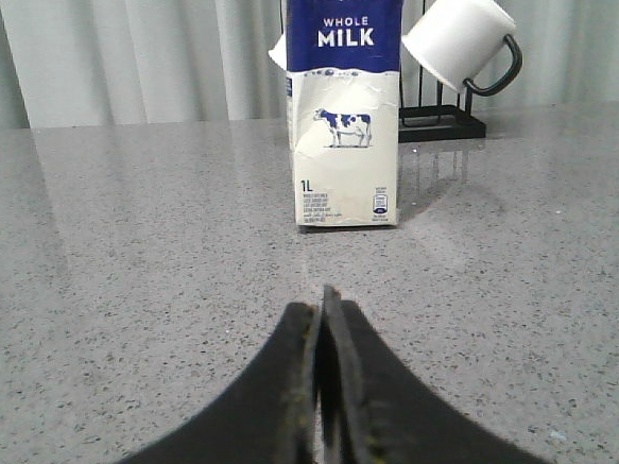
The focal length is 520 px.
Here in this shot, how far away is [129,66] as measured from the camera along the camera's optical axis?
748 millimetres

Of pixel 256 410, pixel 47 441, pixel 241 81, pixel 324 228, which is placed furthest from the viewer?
pixel 241 81

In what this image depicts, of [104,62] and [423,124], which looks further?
[104,62]

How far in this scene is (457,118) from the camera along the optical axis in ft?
2.173

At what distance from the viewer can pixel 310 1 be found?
1.049 ft

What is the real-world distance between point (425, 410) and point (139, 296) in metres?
0.268

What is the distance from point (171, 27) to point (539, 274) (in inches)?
23.97

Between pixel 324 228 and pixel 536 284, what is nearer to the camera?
pixel 536 284

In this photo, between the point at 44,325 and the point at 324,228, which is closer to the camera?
the point at 44,325

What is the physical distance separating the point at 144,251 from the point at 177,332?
0.374 feet

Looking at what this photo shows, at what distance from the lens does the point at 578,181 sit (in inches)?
17.79

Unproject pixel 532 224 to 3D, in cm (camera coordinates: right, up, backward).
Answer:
(16.1, 0.5, -37.5)

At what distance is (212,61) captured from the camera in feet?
2.458

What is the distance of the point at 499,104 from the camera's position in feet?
2.519

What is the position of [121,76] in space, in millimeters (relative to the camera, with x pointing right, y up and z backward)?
(-272, 225, -757)

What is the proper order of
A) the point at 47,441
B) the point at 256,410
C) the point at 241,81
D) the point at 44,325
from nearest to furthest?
the point at 256,410 → the point at 47,441 → the point at 44,325 → the point at 241,81

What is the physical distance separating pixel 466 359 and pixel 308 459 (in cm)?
19.1

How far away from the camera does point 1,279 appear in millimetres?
345

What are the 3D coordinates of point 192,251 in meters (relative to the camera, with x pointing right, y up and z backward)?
(-0.082, -0.013, -0.368)

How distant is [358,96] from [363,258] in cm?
10.7

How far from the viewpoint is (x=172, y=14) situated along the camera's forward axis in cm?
71.4

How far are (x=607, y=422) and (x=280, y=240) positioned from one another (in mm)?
229

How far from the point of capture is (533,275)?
1.013 ft
